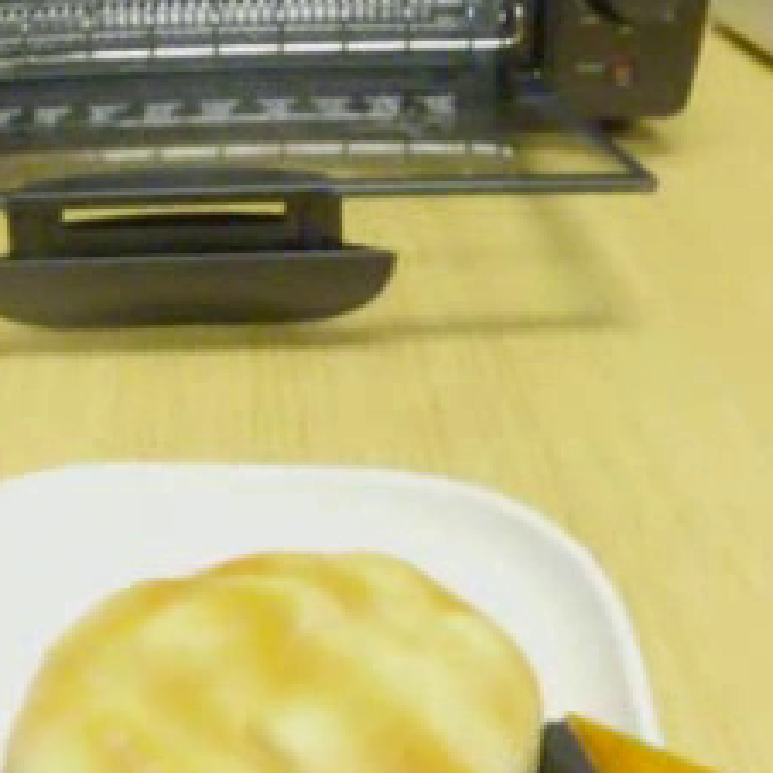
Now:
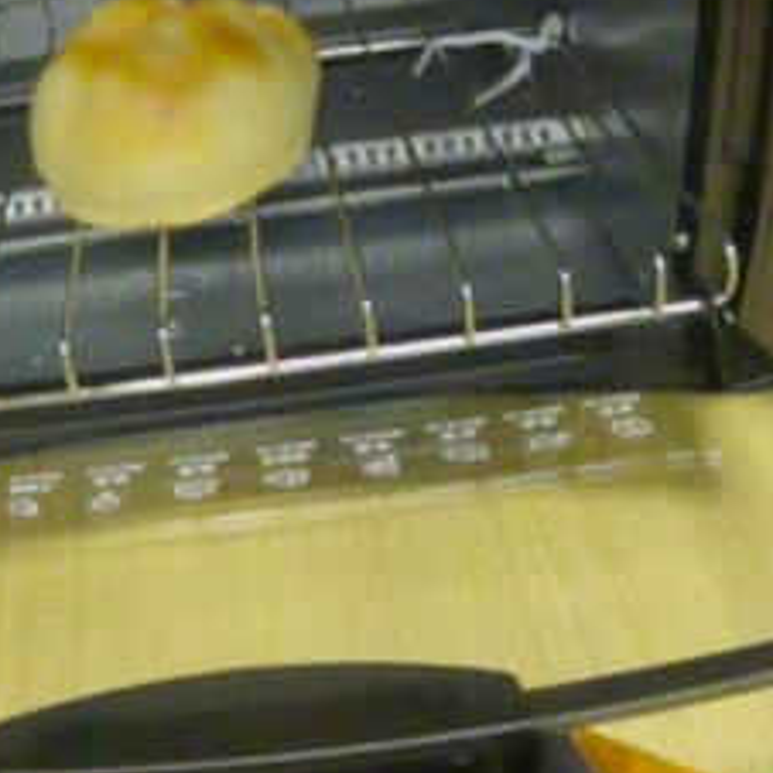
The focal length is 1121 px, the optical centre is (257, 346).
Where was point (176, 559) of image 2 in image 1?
hidden
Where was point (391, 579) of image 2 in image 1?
hidden
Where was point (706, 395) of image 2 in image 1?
[527, 156]
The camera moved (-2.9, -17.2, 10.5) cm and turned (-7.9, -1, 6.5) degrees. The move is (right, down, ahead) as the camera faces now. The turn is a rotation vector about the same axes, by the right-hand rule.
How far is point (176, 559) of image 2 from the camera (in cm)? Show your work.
Match in image 1: hidden, so can't triangulate
Depth ≈ 28.5 cm
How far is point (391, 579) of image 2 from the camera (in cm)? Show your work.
Match in image 1: hidden, so can't triangulate
Depth ≈ 26.9 cm
